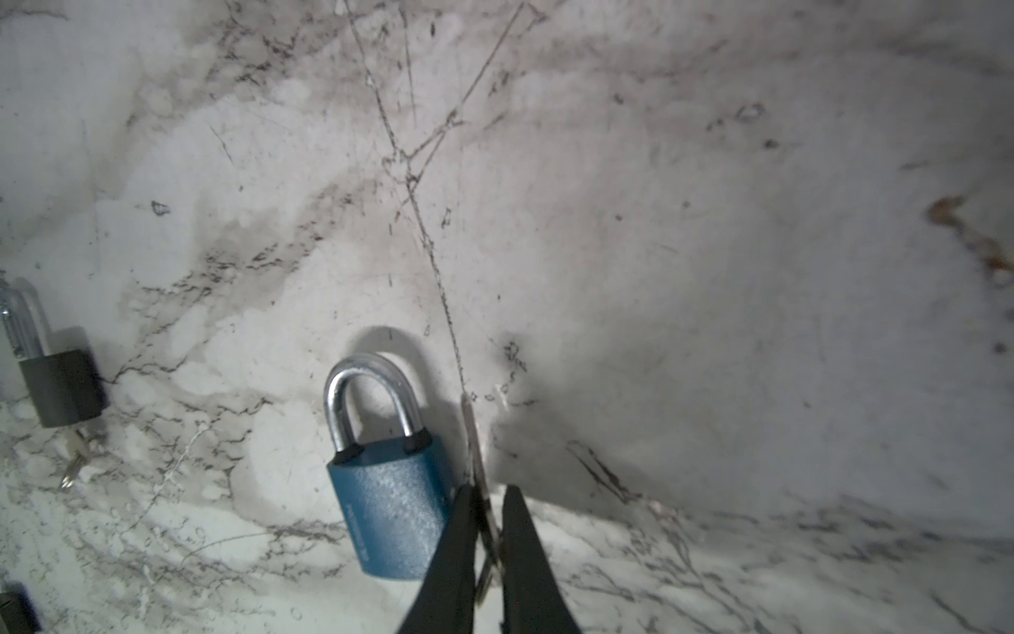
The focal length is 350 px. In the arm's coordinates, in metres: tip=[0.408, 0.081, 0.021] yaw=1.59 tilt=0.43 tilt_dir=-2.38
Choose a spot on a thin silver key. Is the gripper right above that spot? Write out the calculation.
Thin silver key: pixel (477, 457)
Going straight down, the gripper lands at: (498, 483)
Gap right in the picture ≈ -0.006 m
Gap up in the picture ≈ 0.007 m
Picture right, in the arm's axes = (cos(yaw), sin(yaw)) = (cos(1.59), sin(1.59)) = (-0.019, 1.000)
Picture up, in the arm's axes = (-sin(yaw), cos(yaw)) = (-1.000, -0.019)
Move = gap right * picture right + gap up * picture up = -0.006 * (-0.019, 1.000) + 0.007 * (-1.000, -0.019) = (-0.007, -0.006) m
Target = tip + move = (0.408, 0.081) + (-0.007, -0.006) = (0.401, 0.075) m
Distance to move = sqrt((-0.007)^2 + (-0.006)^2) = 0.009 m
Lined up (within 0.02 m)? 0.009 < 0.02, so yes
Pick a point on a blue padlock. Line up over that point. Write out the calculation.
Blue padlock: pixel (392, 516)
Going straight down, the gripper lands at: (498, 483)
Gap right in the picture ≈ -0.027 m
Gap up in the picture ≈ -0.005 m
Picture right, in the arm's axes = (cos(yaw), sin(yaw)) = (cos(1.59), sin(1.59)) = (-0.019, 1.000)
Picture up, in the arm's axes = (-sin(yaw), cos(yaw)) = (-1.000, -0.019)
Move = gap right * picture right + gap up * picture up = -0.027 * (-0.019, 1.000) + (-0.005) * (-1.000, -0.019) = (0.006, -0.027) m
Target = tip + move = (0.408, 0.081) + (0.006, -0.027) = (0.414, 0.054) m
Distance to move = sqrt(0.006^2 + (-0.027)^2) = 0.028 m
Lined up before moving (within 0.02 m)? 0.028 >= 0.02, so no
